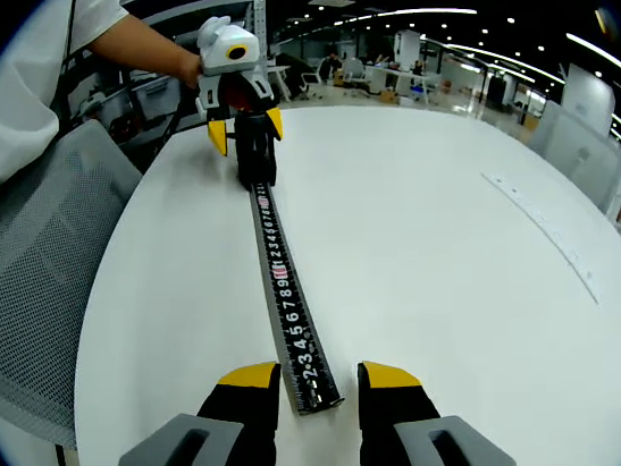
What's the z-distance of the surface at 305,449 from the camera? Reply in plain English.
The surface at 305,449 sits about 0.096 meters away.
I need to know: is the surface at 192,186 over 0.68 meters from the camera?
No
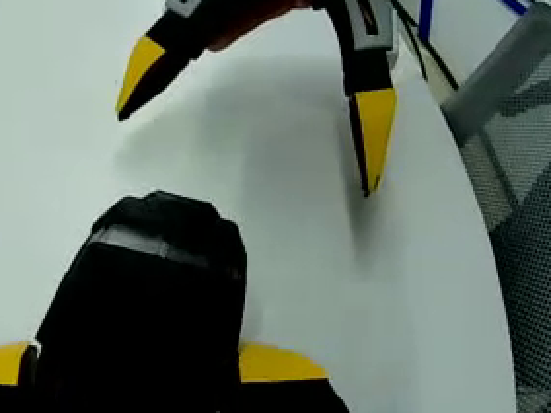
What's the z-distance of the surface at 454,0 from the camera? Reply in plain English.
The surface at 454,0 sits about 2.450 meters away.
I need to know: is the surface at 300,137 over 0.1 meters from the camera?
Yes
